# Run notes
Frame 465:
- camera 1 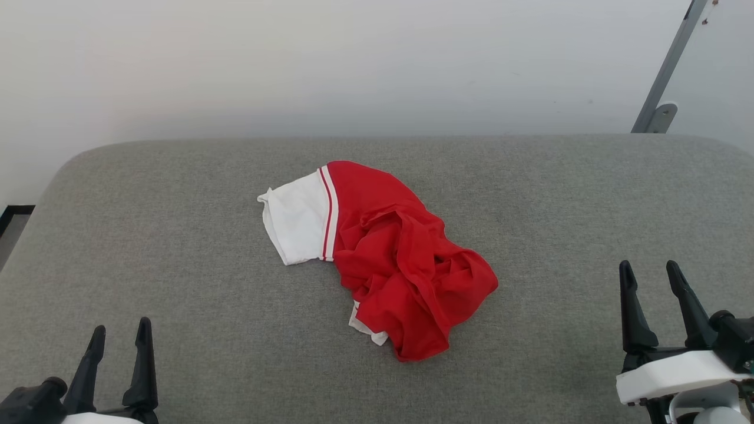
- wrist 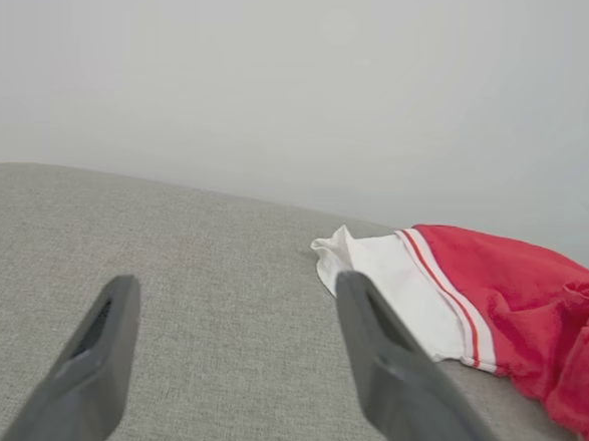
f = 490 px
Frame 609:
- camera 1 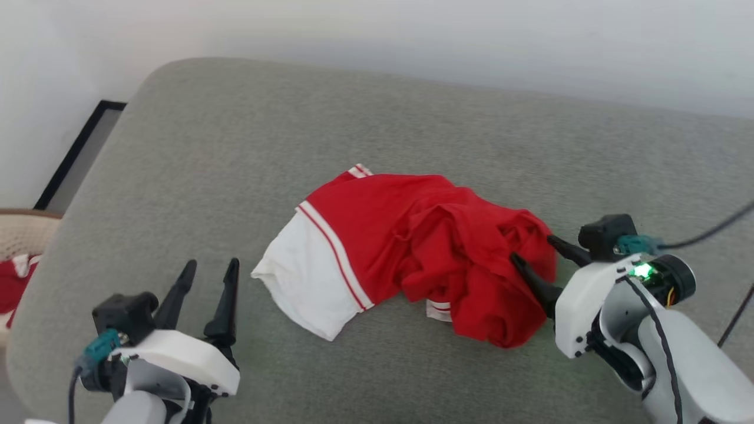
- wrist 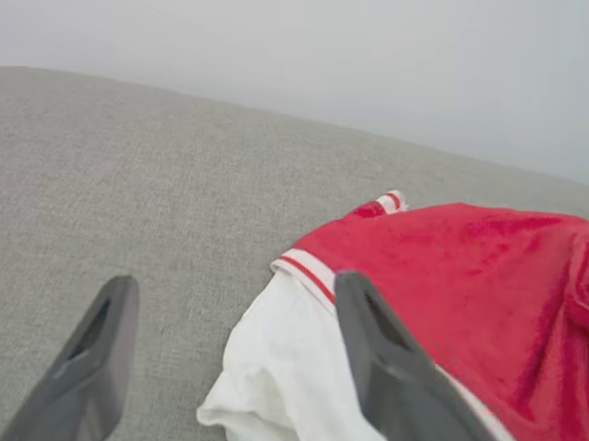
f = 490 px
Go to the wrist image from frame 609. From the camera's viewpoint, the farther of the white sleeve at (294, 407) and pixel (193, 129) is pixel (193, 129).
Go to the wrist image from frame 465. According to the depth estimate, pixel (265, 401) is 27.0 cm from the camera.
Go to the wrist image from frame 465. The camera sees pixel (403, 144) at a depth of 65.1 cm.
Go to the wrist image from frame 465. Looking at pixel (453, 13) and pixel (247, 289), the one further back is pixel (453, 13).
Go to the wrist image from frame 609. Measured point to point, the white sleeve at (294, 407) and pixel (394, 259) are 10.6 cm apart.
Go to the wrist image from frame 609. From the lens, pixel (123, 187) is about 31.0 cm away.
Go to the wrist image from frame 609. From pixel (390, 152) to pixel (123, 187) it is 20.8 cm.
